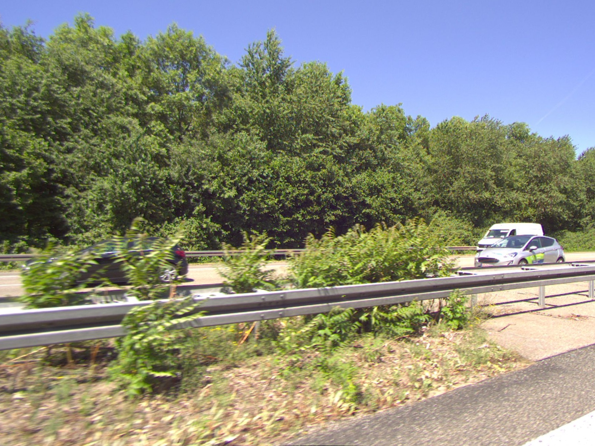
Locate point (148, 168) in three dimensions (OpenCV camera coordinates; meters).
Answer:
(-9.51, -3.36, 24.23)

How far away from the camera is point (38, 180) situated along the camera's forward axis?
76.5 ft

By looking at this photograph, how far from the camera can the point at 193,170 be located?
25.7 metres

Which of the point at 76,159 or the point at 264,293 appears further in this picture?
the point at 76,159

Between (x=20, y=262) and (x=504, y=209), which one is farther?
(x=504, y=209)

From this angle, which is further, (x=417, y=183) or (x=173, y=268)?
(x=417, y=183)

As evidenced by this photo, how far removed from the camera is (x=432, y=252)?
5274mm

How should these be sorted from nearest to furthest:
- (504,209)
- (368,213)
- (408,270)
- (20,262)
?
(20,262), (408,270), (368,213), (504,209)

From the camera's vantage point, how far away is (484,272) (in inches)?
226

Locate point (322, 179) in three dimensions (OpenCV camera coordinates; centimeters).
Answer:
(217, -361, 3144)

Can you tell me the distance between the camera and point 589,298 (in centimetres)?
732

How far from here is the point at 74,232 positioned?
22.3 m

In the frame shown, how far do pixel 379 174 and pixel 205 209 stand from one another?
15809mm

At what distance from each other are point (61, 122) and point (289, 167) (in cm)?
1576

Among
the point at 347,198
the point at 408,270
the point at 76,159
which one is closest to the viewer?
the point at 408,270

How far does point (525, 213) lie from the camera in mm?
50036

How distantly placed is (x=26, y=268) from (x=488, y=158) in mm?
48926

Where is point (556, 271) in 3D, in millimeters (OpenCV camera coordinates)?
(5038, 901, 6780)

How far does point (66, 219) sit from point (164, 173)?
639 cm

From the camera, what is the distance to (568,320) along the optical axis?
18.1 ft

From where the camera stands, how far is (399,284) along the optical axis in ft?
16.9

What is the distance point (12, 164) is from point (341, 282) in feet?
78.4

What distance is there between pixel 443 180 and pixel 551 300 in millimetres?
36206
